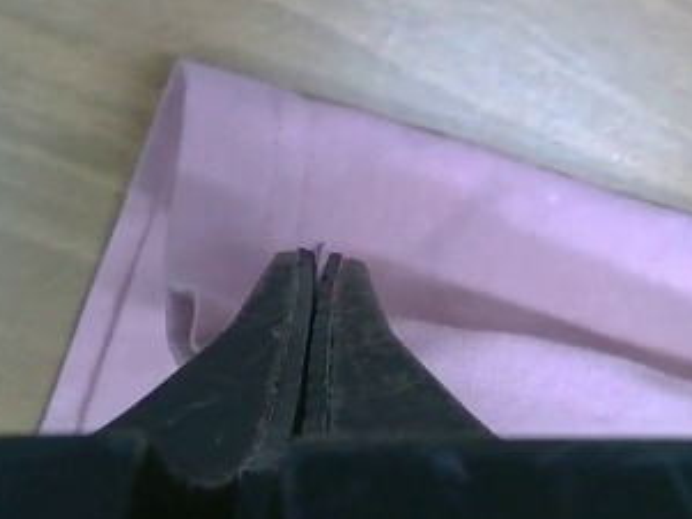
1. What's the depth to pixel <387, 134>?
It's about 202 millimeters away.
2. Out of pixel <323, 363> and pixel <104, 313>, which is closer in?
Pixel <323, 363> is closer to the camera.
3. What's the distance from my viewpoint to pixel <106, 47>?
That's 183 millimeters.
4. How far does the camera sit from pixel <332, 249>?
I'd estimate 207 millimeters.
